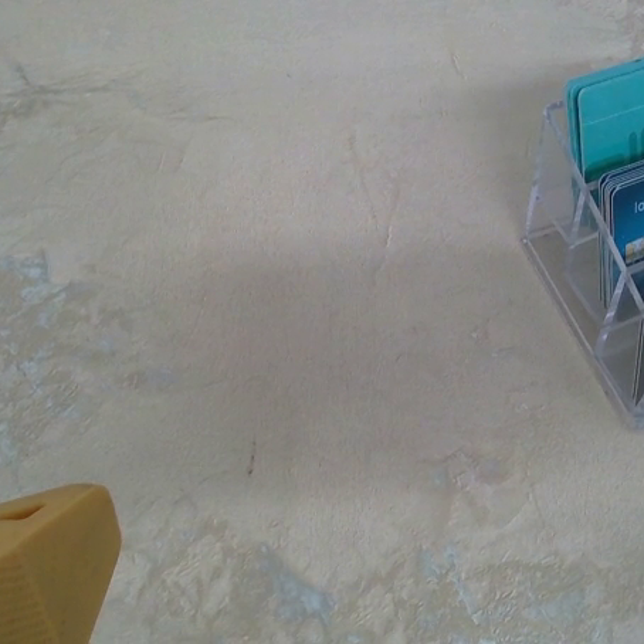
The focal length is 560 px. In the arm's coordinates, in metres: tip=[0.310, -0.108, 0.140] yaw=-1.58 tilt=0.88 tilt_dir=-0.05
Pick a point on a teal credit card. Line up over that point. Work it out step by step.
Teal credit card: at (643, 112)
Where the gripper would land: (366, 528)
Gap right in the picture ≈ 0.100 m
Gap up in the picture ≈ 0.143 m
Picture right, in the arm's axes = (cos(yaw), sin(yaw)) = (cos(-1.58), sin(-1.58)) = (-0.009, -1.000)
Picture up, in the arm's axes = (-sin(yaw), cos(yaw)) = (1.000, -0.009)
Move = gap right × picture right + gap up × picture up = 0.100 × (-0.009, -1.000) + 0.143 × (1.000, -0.009) = (0.142, -0.101) m
New position = tip + move = (0.310, -0.108) + (0.142, -0.101) = (0.452, -0.209) m
Distance to move = √(0.142² + (-0.101)²) = 0.174 m
Lined up before the move (within 0.02 m)? 0.174 ≥ 0.02, so no
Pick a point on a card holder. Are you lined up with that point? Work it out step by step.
Card holder: at (566, 231)
Where the gripper would land: (366, 528)
Gap right in the picture ≈ 0.077 m
Gap up in the picture ≈ 0.110 m
Picture right, in the arm's axes = (cos(yaw), sin(yaw)) = (cos(-1.58), sin(-1.58)) = (-0.009, -1.000)
Picture up, in the arm's axes = (-sin(yaw), cos(yaw)) = (1.000, -0.009)
Move = gap right × picture right + gap up × picture up = 0.077 × (-0.009, -1.000) + 0.110 × (1.000, -0.009) = (0.109, -0.078) m
New position = tip + move = (0.310, -0.108) + (0.109, -0.078) = (0.419, -0.186) m
Distance to move = √(0.109² + (-0.078)²) = 0.134 m
Lined up (within 0.02 m)? 0.134 ≥ 0.02, so no
